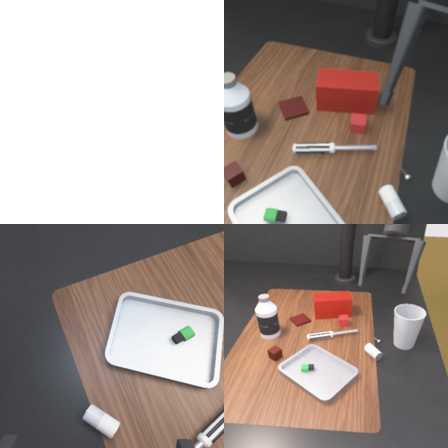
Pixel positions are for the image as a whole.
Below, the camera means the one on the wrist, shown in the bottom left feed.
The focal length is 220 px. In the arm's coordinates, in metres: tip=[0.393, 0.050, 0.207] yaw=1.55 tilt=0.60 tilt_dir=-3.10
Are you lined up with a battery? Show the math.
Battery: pixel (101, 421)
Spot straight below the gripper: (102, 429)
Error right in the picture ≈ -0.001 m
Error up in the picture ≈ 0.011 m
Picture right, in the arm's axes = (cos(yaw), sin(yaw)) = (cos(1.55), sin(1.55)) = (0.021, 1.000)
Picture up, in the arm's axes = (-sin(yaw), cos(yaw)) = (-1.000, 0.021)
Move = error right * picture right + error up * picture up = -0.001 * (0.021, 1.000) + 0.011 * (-1.000, 0.021) = (-0.011, -0.001) m
Target = tip + move = (0.393, 0.050) + (-0.011, -0.001) = (0.382, 0.049) m
Length of the move = sqrt((-0.011)^2 + (-0.001)^2) = 0.011 m
Lined up (within 0.02 m)? 0.011 < 0.02, so yes
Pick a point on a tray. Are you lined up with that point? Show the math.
Tray: pixel (154, 344)
Spot straight below the gripper: (102, 429)
Error right in the picture ≈ 0.086 m
Error up in the picture ≈ 0.134 m
Picture right, in the arm's axes = (cos(yaw), sin(yaw)) = (cos(1.55), sin(1.55)) = (0.021, 1.000)
Picture up, in the arm's axes = (-sin(yaw), cos(yaw)) = (-1.000, 0.021)
Move = error right * picture right + error up * picture up = 0.086 * (0.021, 1.000) + 0.134 * (-1.000, 0.021) = (-0.132, 0.089) m
Target = tip + move = (0.393, 0.050) + (-0.132, 0.089) = (0.261, 0.139) m
Length of the move = sqrt((-0.132)^2 + 0.089^2) = 0.159 m
Lined up (within 0.02 m)? 0.159 >= 0.02, so no
